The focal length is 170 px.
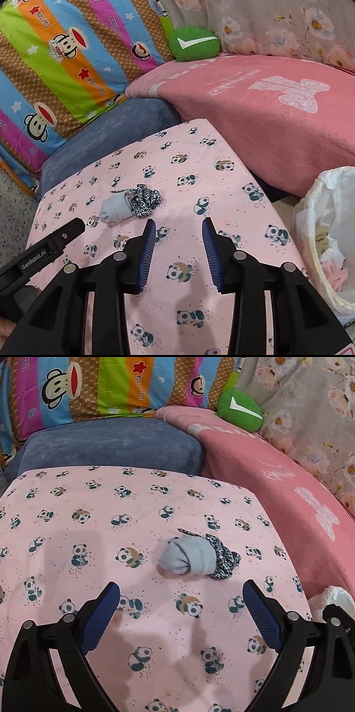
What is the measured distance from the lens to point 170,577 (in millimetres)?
214

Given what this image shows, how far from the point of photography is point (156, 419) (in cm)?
73.7

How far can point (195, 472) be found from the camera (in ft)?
2.289

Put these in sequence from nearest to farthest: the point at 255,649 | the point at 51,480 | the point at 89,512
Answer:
the point at 255,649 → the point at 89,512 → the point at 51,480

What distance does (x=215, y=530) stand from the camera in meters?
0.288

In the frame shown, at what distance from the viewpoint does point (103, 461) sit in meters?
0.421

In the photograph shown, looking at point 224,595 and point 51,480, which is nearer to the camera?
point 224,595

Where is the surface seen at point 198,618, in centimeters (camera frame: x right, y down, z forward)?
(2.5, 10.2, 18.7)

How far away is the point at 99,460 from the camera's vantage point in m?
0.413

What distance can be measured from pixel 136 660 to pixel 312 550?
484 millimetres

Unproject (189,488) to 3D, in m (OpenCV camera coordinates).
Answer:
(0.026, -0.098, 0.351)

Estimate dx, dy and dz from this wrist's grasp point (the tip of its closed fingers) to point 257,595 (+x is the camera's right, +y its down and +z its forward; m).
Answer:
(0.047, 0.002, -0.039)

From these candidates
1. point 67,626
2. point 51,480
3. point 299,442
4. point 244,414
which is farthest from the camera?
point 244,414

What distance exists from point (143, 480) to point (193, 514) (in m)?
0.129

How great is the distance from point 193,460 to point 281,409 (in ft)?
2.591

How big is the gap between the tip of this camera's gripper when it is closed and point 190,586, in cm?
9.0

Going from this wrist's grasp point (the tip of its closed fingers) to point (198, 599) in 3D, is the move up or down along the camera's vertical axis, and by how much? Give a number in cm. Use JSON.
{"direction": "down", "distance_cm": 4.7}

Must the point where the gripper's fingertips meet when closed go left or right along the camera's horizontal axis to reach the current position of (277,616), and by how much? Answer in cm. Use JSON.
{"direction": "right", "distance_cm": 5.0}

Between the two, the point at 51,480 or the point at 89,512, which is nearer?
the point at 89,512

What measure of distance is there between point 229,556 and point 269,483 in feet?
1.109

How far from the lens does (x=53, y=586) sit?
0.534 feet

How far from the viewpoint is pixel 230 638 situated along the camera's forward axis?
17.5 cm

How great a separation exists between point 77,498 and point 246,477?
48.3 cm

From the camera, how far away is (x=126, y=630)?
0.521ft

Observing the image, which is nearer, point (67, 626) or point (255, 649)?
point (67, 626)

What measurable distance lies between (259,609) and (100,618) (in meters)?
0.095

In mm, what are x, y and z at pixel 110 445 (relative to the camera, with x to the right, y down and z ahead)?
(-209, -278, 440)
